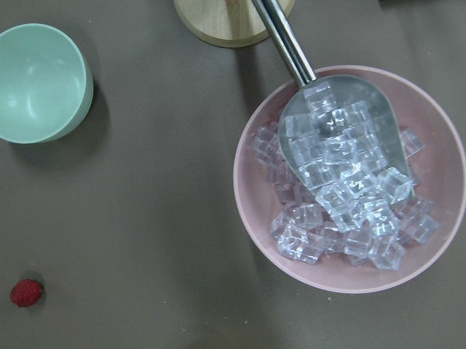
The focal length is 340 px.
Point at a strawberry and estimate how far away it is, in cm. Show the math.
Position in the image: (27, 293)
Endpoints: (15, 284), (38, 301)
Span in the image = √((38 − 15)² + (301 − 284)²) = 29 px
Real span ≈ 3.2 cm
Depth = focal length × real span ÷ span in the image = 340 × 3.2 ÷ 29 = 37.5 cm
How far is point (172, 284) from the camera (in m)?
0.395
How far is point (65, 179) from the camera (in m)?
0.415
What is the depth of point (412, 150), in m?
0.333
